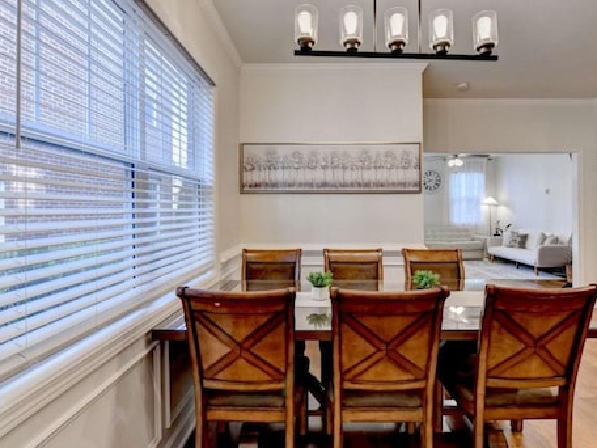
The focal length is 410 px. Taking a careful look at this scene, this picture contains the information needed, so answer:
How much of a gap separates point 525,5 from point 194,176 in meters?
2.47

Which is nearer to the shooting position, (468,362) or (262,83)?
(468,362)

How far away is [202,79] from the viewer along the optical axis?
9.18 ft

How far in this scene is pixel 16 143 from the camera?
1.14 metres

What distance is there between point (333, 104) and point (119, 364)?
296 centimetres

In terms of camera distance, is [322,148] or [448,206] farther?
[448,206]

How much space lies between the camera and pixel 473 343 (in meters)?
2.09

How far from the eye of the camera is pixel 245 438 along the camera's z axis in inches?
84.4

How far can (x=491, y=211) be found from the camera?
33.3ft

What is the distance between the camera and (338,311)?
1569 mm

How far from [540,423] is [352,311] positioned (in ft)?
5.55

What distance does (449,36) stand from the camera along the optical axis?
197 centimetres

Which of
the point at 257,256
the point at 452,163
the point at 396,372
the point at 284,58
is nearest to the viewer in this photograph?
the point at 396,372

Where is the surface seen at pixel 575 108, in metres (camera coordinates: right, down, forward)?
(3.46, -1.45, 4.82)

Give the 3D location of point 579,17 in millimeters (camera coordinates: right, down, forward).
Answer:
(1998, -1466, 2731)

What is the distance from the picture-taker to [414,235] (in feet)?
12.5

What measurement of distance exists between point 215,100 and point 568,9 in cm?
255

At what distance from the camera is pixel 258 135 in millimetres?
3944

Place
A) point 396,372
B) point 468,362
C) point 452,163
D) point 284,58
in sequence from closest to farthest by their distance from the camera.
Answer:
1. point 396,372
2. point 468,362
3. point 284,58
4. point 452,163

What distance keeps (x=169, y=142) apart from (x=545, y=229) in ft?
26.8

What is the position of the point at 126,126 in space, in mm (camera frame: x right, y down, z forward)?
(-726, -417, 1806)

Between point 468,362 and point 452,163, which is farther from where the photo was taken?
point 452,163

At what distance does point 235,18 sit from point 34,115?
83.3 inches
